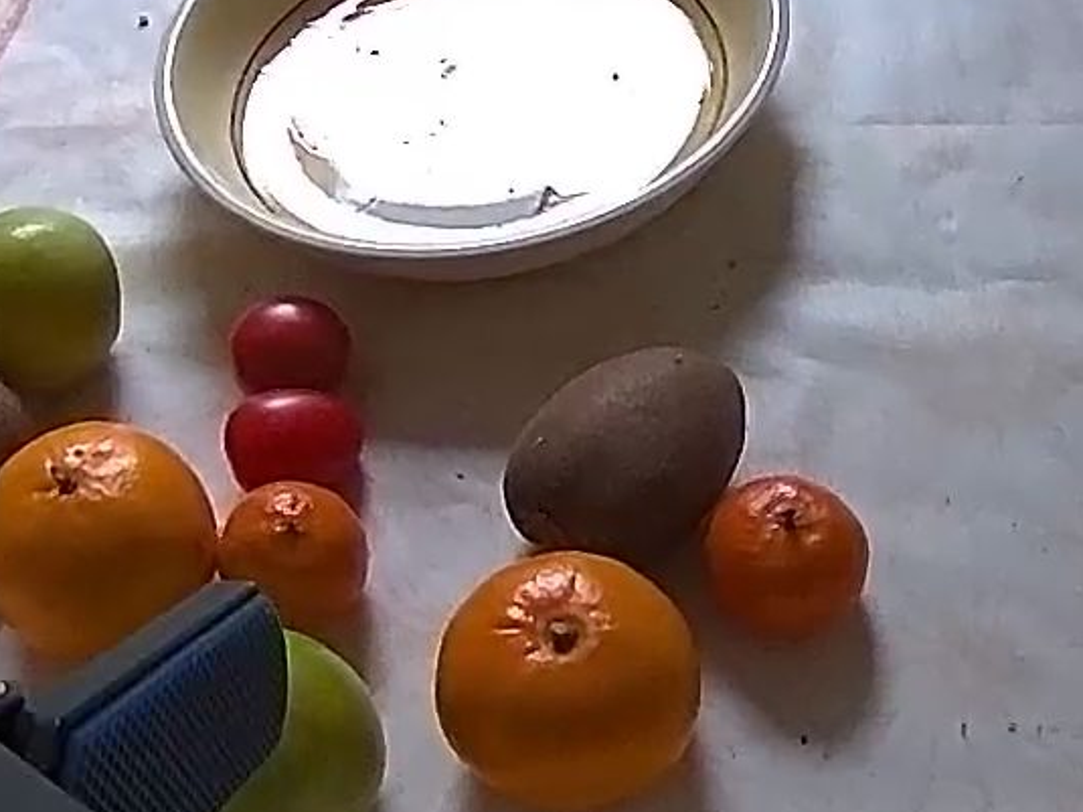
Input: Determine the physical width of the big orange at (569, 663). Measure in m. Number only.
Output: 0.057
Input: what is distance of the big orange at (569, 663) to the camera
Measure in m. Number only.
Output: 0.309
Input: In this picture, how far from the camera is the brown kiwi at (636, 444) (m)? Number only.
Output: 0.358
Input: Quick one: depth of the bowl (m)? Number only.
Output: 0.495
